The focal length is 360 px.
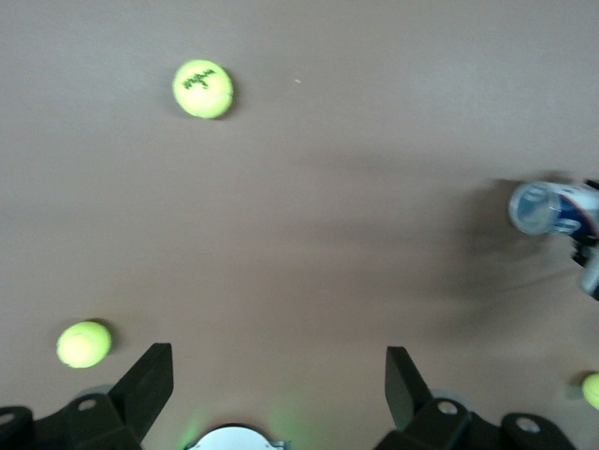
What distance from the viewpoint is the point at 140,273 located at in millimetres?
554

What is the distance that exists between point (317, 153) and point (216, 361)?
385 mm

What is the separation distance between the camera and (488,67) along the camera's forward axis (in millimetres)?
505

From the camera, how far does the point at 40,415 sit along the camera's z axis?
61.8 cm

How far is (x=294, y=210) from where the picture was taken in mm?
545

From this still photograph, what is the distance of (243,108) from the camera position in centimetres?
49.3

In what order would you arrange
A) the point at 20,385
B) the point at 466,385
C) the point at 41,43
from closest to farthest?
the point at 41,43 < the point at 20,385 < the point at 466,385

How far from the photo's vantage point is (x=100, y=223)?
1.722 ft

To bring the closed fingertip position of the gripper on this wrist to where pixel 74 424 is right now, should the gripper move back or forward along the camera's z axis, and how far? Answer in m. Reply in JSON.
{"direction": "back", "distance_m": 0.065}

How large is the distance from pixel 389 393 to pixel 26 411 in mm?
124

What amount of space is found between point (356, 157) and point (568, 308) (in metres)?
0.487

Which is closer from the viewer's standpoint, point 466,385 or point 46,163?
point 46,163

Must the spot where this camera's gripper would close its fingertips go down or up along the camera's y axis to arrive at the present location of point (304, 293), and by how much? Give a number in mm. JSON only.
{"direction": "down", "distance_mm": 43}

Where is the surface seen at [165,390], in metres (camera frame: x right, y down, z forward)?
(-0.056, 0.065, 0.146)

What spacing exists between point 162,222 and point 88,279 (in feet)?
0.491

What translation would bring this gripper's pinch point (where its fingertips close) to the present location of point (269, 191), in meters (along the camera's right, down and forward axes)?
(-0.038, -0.117, 0.368)

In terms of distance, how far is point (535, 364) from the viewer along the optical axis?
0.679 meters

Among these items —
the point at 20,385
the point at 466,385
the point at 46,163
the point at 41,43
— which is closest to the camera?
the point at 41,43

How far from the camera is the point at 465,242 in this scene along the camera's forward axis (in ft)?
1.924

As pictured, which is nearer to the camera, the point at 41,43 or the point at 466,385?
the point at 41,43

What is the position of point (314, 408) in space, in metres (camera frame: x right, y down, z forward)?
(0.023, 0.329, 0.664)

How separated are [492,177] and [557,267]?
21.4 centimetres

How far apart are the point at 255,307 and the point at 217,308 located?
60 mm

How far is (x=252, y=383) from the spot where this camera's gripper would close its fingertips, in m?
0.522

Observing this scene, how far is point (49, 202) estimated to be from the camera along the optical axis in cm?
50.9

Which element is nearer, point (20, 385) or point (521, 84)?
point (521, 84)

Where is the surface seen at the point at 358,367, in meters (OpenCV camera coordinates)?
(0.100, 0.247, 0.643)
